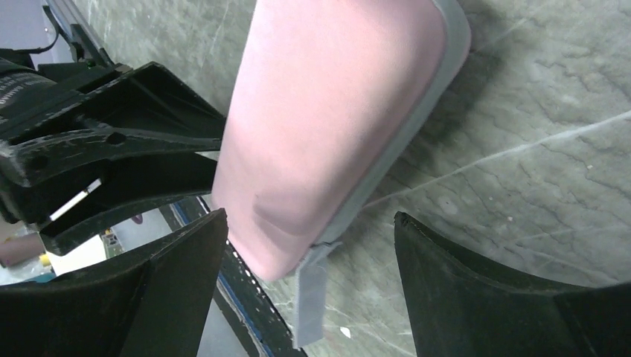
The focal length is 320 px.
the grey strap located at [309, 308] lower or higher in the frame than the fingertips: Lower.
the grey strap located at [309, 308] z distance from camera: 0.200 meters.
